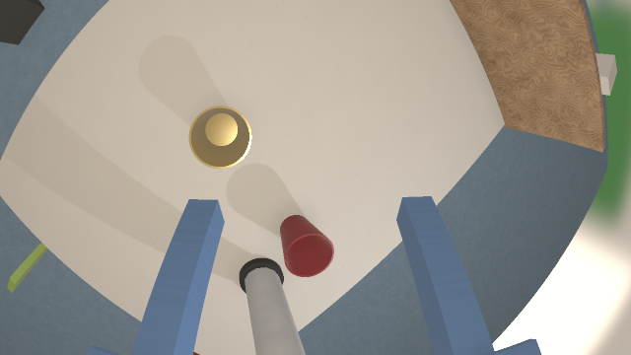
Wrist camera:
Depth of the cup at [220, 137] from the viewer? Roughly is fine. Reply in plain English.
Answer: By my estimate, the cup at [220, 137] is 437 mm from the camera.
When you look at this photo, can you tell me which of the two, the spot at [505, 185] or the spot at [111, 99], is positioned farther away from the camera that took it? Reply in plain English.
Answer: Out of the spot at [505, 185] and the spot at [111, 99], the one further from the camera is the spot at [505, 185].
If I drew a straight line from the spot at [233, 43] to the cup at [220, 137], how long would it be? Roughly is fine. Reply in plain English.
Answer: The straight-line distance between the spot at [233, 43] and the cup at [220, 137] is 155 mm.
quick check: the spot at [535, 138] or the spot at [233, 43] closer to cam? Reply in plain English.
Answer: Comparing the spot at [535, 138] and the spot at [233, 43], the smaller distance from the camera belongs to the spot at [233, 43].
